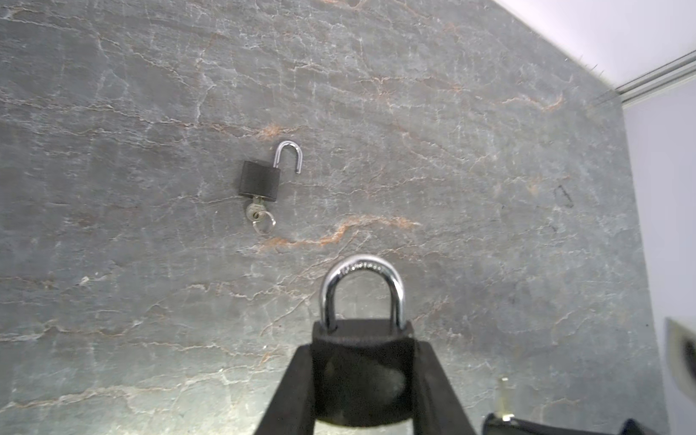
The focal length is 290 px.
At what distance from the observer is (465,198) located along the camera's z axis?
363mm

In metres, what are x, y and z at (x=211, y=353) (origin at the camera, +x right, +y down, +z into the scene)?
(-0.105, 0.097, 0.231)

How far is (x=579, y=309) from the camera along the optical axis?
0.414 metres

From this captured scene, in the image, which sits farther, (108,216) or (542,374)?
(542,374)

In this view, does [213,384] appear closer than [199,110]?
Yes

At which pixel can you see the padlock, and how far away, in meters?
(362, 336), 0.088 meters

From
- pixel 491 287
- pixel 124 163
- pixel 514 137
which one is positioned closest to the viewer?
pixel 124 163

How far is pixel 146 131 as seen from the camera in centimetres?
23.6

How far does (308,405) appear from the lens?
8.2 cm

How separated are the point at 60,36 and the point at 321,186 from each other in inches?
9.12

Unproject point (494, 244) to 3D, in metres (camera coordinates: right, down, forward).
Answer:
(0.191, 0.031, 0.369)

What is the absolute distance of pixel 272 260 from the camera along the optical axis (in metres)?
0.259

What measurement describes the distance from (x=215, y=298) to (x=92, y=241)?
0.093m

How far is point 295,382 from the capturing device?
7.8cm

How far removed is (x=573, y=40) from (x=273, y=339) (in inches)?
28.58

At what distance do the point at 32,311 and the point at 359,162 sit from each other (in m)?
0.270

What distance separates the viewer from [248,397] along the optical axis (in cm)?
23.6

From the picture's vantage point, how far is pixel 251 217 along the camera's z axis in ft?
0.830
